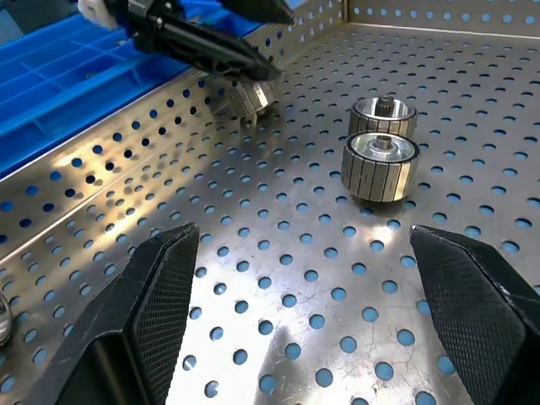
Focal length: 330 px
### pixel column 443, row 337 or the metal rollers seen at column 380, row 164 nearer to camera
pixel column 443, row 337

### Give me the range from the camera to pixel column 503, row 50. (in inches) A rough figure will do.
About 10 in.

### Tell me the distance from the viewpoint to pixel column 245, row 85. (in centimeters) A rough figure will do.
Pixel column 245, row 85 sits about 23 cm away.

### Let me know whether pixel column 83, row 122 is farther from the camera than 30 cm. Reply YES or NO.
NO

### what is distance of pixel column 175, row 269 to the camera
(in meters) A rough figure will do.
Estimated at 0.08 m.

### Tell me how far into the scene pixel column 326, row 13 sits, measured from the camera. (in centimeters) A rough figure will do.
It's roughly 32 cm from the lens.

